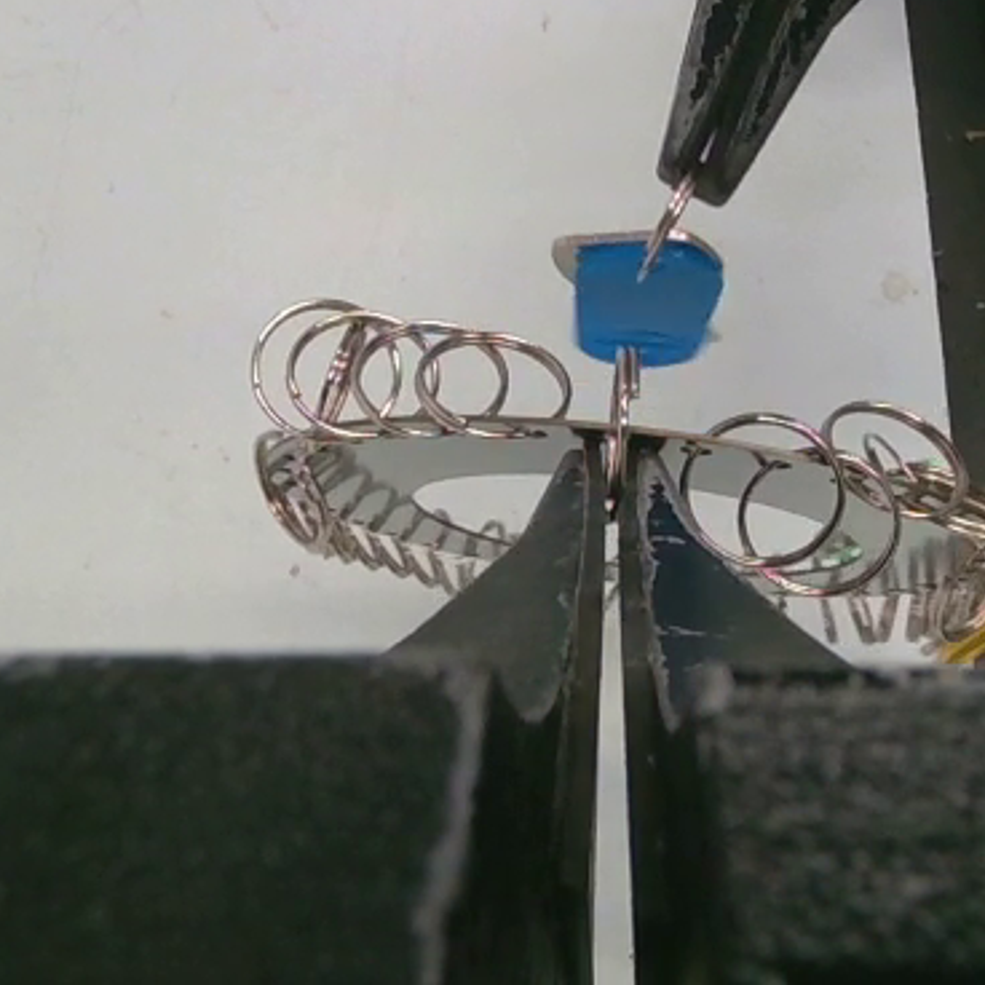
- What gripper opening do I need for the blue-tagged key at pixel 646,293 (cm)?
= 2.3
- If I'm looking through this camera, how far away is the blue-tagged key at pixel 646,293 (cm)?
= 16.5
